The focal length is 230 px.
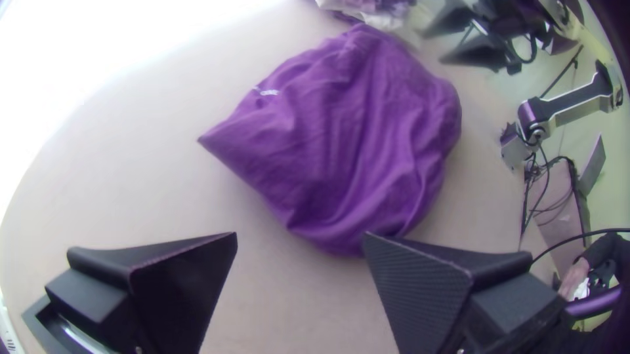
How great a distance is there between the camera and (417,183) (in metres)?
0.180

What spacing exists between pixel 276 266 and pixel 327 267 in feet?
0.159

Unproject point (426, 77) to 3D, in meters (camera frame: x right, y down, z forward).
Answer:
(0.182, -0.148, 0.262)

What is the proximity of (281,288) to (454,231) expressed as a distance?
22.5 cm

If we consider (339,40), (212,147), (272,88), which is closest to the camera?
(212,147)

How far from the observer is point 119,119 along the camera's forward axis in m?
0.234

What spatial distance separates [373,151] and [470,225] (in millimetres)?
201

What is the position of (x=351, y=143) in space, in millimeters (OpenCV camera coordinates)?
(45, -33, 191)

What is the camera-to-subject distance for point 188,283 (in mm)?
65

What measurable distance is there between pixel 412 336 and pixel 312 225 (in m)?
0.122

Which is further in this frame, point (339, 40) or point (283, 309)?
point (339, 40)

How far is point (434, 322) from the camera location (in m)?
0.052

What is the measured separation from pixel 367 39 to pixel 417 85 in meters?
0.090

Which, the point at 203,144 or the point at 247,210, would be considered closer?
the point at 203,144

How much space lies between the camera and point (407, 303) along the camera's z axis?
0.226 feet

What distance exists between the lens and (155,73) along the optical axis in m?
0.273

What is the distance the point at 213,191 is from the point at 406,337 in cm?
20.6

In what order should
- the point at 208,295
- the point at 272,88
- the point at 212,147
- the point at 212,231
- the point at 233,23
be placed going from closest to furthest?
the point at 208,295, the point at 212,147, the point at 212,231, the point at 272,88, the point at 233,23

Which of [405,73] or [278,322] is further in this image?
[405,73]

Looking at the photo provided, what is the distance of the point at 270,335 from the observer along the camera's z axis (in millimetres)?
171

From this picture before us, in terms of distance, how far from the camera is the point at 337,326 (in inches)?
7.14

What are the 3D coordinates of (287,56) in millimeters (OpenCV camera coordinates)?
(-18, -196, 318)

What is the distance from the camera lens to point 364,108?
21.4cm
